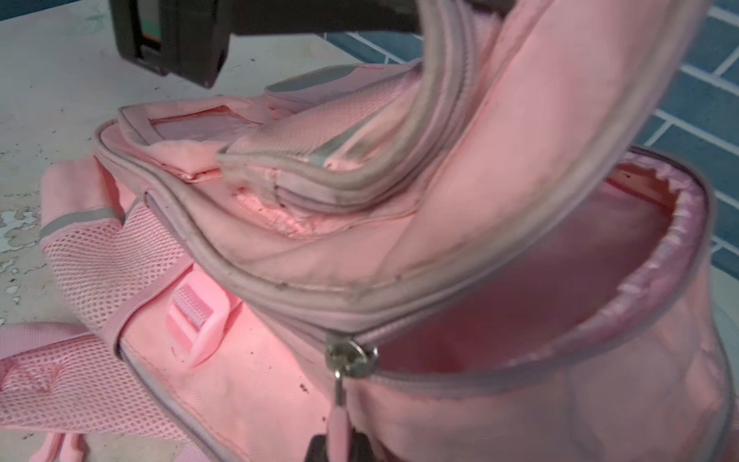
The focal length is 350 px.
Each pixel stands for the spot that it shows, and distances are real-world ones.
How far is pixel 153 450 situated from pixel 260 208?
7.45 inches

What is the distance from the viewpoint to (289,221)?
11.7 cm

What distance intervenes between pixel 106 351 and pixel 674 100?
1.742 ft

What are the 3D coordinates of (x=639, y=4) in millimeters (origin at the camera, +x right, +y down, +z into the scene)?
(56, -45, 83)

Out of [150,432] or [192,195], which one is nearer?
[192,195]

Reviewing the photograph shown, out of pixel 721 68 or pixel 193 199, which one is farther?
pixel 721 68

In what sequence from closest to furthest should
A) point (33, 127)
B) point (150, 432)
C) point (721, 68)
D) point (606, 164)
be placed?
point (606, 164), point (150, 432), point (33, 127), point (721, 68)

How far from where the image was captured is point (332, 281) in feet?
0.296

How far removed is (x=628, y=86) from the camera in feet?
0.262

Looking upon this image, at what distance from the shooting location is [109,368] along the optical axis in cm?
17.3

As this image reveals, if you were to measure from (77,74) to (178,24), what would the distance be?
1.512 feet

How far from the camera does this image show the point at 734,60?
1.169 feet

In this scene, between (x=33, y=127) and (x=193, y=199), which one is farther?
(x=33, y=127)

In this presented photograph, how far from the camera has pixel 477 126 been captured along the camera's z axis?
0.091 meters

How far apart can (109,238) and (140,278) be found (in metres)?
0.032

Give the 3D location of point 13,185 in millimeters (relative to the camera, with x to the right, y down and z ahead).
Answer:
(-331, -40, 293)

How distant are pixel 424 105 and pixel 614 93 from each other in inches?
1.51

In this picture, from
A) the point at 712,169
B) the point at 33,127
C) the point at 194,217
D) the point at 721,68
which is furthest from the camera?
the point at 712,169

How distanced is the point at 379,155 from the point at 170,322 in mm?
123

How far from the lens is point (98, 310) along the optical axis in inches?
6.26

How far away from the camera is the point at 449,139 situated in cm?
9.3

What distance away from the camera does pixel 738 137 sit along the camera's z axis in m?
0.381

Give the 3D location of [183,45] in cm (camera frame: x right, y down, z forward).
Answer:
(-5.0, -4.6, 9.1)
